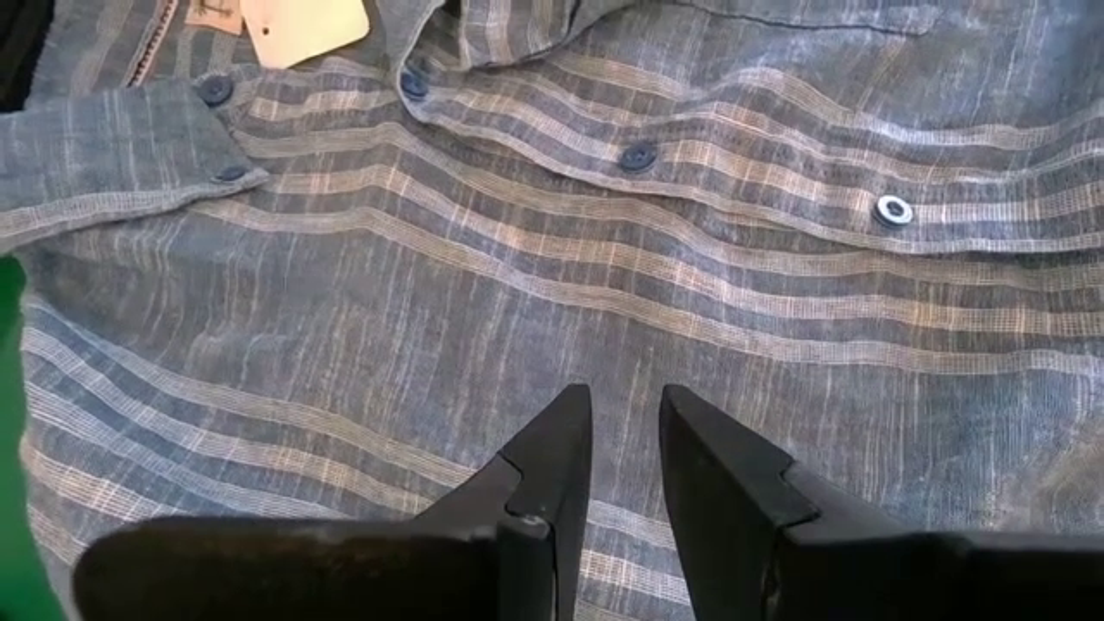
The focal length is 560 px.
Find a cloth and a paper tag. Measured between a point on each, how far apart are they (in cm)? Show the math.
Cloth: at (539, 199), depth ≈ 20.8 cm
Paper tag: at (301, 28), depth ≈ 22.3 cm
Difference across the image ≈ 12.1 cm
Depth difference = 22.3 - 20.8 = 1.5 cm
Total distance = sqrt(difference across the image^2 + depth difference^2) = sqrt(12.1^2 + 1.5^2) = 12.2 cm
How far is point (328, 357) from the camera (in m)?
0.199
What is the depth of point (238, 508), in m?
0.183
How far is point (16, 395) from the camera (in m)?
0.206
